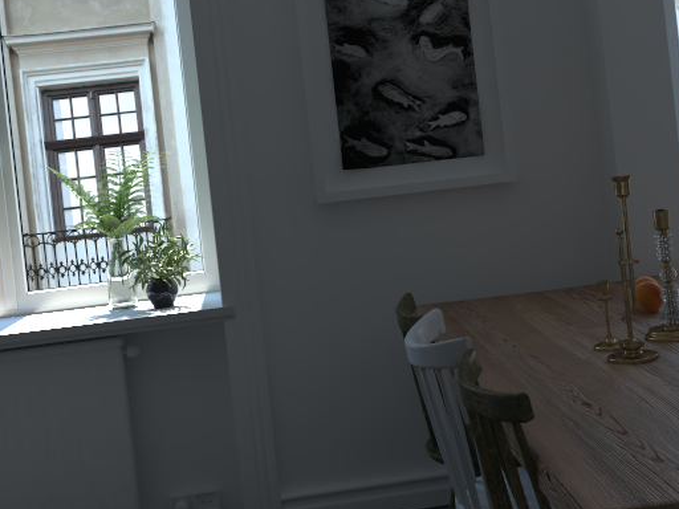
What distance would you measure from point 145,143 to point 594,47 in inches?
67.0

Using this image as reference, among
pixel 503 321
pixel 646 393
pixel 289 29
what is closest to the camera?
pixel 646 393

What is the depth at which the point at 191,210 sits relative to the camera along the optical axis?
4.44m

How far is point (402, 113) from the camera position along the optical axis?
3963mm

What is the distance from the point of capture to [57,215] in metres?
4.42

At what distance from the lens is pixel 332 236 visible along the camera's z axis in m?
3.99

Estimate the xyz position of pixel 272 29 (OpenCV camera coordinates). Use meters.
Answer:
(-0.23, -0.76, 3.92)

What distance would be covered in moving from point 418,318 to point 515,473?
938mm

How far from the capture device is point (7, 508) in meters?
4.04

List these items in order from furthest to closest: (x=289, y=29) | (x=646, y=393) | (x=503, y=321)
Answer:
(x=289, y=29) > (x=503, y=321) > (x=646, y=393)

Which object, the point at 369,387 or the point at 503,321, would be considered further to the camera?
the point at 369,387

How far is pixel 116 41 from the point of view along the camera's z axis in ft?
14.4

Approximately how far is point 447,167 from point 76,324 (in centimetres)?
134

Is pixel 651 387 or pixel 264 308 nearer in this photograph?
pixel 651 387

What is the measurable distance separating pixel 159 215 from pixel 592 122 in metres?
1.64

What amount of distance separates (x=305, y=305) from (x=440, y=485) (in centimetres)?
77

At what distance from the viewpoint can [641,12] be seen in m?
3.77

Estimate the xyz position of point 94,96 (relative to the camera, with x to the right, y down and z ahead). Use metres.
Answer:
(-0.91, -0.59, 4.39)

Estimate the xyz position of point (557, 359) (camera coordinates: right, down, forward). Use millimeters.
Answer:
(501, 241, 2681)

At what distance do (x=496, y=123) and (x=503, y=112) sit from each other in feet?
0.18

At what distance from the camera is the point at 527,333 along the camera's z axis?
10.1ft

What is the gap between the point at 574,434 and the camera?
2025 millimetres

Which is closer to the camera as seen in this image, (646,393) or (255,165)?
(646,393)
